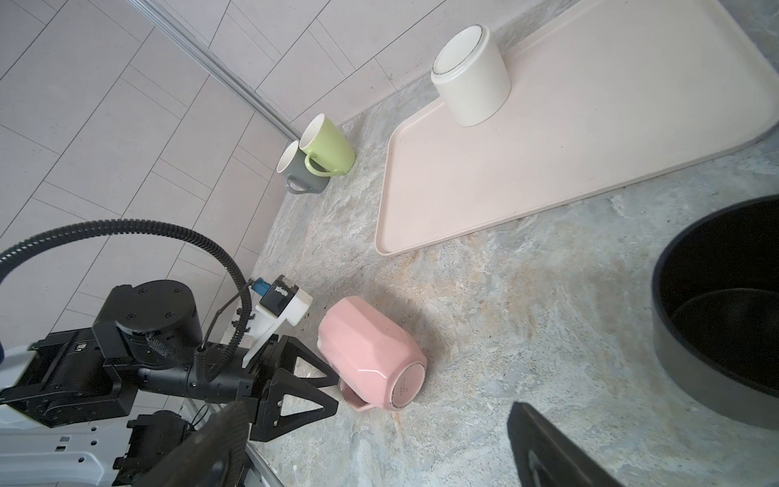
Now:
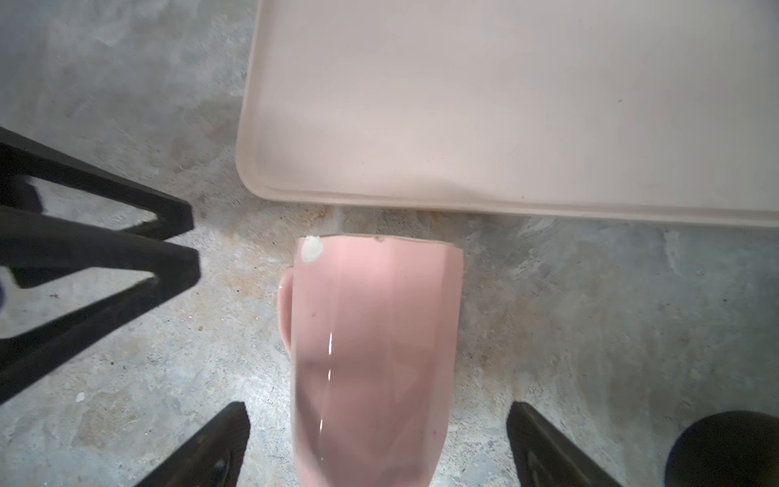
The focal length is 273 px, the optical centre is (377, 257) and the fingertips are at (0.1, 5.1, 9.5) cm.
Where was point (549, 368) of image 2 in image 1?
[550, 298]
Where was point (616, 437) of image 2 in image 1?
[609, 330]
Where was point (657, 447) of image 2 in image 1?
[644, 330]
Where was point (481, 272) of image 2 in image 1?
[498, 257]
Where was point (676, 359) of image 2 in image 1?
[641, 268]
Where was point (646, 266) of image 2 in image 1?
[603, 220]
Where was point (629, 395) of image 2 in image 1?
[612, 300]
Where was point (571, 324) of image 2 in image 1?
[560, 268]
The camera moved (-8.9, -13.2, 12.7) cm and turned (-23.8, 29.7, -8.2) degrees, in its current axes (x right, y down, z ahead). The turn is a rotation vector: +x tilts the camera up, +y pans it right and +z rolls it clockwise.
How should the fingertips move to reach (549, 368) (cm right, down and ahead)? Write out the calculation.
In image 1: (550, 298)
Lens distortion: small
Without the rotation = (550, 298) rotated by (23.8, -29.7, 8.2) degrees = (391, 195)
Shift in y = 195 - 368 = -173 px
Pixels from centre = 195 - 257 = -62 px
Depth = (focal length · move down - pixels from centre · move ahead) / shift = (273 · (-13.2) - (-62) · 12.7) / (-173) = (-3603.6 - (-787.4)) / (-173) = -2816.2 / (-173) = 16.3 cm
Right of the camera ≈ 10.4 cm
Down from the camera ≈ 6.1 cm
From the fingertips = (right, down, depth) - fingertips = (10.4, 6.1, 16.3) - (0.1, 5.1, 9.5) = (10.3, 1.0, 6.8) cm
Between the fingers? no
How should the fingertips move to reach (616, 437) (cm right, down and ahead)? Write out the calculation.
In image 1: (609, 330)
Lens distortion: small
Without the rotation = (609, 330) rotated by (23.8, -29.7, 8.2) degrees = (422, 225)
Shift in y = 225 - 437 = -212 px
Pixels from centre = 225 - 257 = -32 px
Depth = (focal length · move down - pixels from centre · move ahead) / shift = (273 · (-13.2) - (-32) · 12.7) / (-212) = (-3603.6 - (-406.4)) / (-212) = -3197.2 / (-212) = 15.1 cm
Right of the camera ≈ 13.4 cm
Down from the camera ≈ 9.3 cm
From the fingertips = (right, down, depth) - fingertips = (13.4, 9.3, 15.1) - (0.1, 5.1, 9.5) = (13.3, 4.2, 5.6) cm
Between the fingers? no
